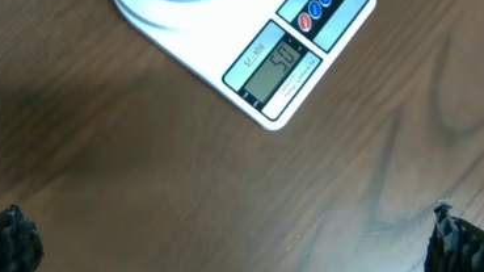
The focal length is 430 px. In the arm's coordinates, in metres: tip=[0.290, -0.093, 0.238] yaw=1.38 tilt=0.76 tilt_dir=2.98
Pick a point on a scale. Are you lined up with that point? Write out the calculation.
Scale: pixel (260, 38)
Spot straight below the gripper: (242, 230)
Offset right in the picture ≈ 0.014 m
Offset up in the picture ≈ 0.148 m
Picture right, in the arm's axes = (cos(yaw), sin(yaw)) = (cos(1.38), sin(1.38)) = (0.190, 0.982)
Picture up, in the arm's axes = (-sin(yaw), cos(yaw)) = (-0.982, 0.190)
Move = offset right × picture right + offset up × picture up = 0.014 × (0.190, 0.982) + 0.148 × (-0.982, 0.190) = (-0.143, 0.042) m
Target = tip + move = (0.290, -0.093) + (-0.143, 0.042) = (0.147, -0.051) m
Distance to move = √((-0.143)² + 0.042²) = 0.149 m
Lined up (within 0.02 m)? 0.149 ≥ 0.02, so no
